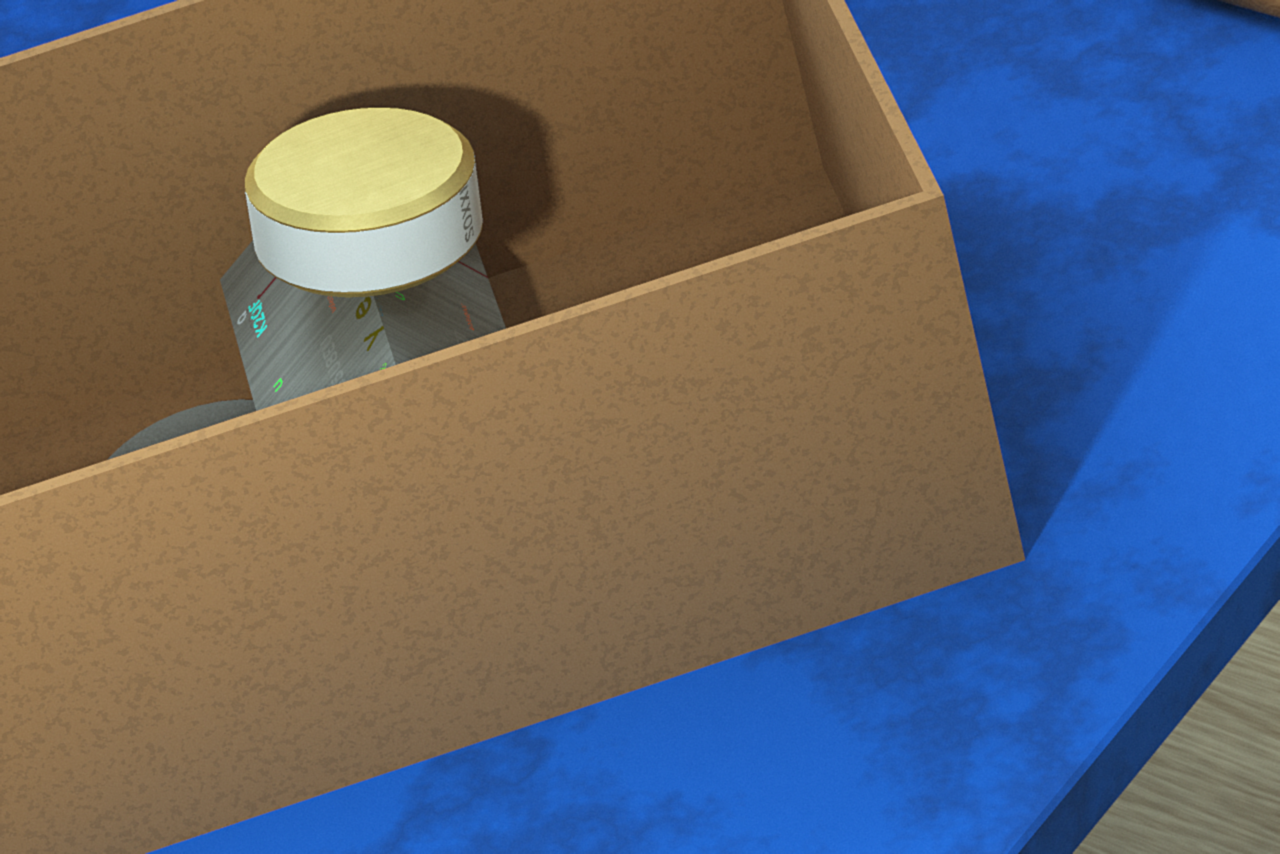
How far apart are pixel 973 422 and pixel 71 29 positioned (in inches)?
23.71

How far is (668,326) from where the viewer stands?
1.499 metres

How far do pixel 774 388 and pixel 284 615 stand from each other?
0.186 metres

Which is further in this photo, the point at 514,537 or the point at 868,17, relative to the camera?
the point at 868,17

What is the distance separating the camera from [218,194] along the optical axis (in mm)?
1734

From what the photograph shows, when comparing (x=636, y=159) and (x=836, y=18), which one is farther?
(x=636, y=159)

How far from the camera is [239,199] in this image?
1738mm

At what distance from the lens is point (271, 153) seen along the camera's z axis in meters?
1.644

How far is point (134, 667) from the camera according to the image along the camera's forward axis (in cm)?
153.4

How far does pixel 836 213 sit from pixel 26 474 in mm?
337

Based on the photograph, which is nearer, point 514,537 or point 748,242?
point 514,537

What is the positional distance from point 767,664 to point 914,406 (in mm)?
114

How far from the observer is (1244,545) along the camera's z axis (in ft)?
5.191

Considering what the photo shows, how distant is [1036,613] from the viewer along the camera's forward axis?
1579 mm

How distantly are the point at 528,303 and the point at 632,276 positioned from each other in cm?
4.3

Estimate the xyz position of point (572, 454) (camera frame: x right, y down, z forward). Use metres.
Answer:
(-0.023, 0.009, 1.523)

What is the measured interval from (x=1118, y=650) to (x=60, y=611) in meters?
0.367

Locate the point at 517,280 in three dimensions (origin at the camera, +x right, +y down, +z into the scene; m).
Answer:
(-0.049, -0.059, 1.783)

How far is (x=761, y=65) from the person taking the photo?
5.765 ft

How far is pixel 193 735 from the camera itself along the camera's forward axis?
5.116 feet

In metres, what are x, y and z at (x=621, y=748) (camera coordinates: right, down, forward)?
(-0.007, 0.114, 1.574)
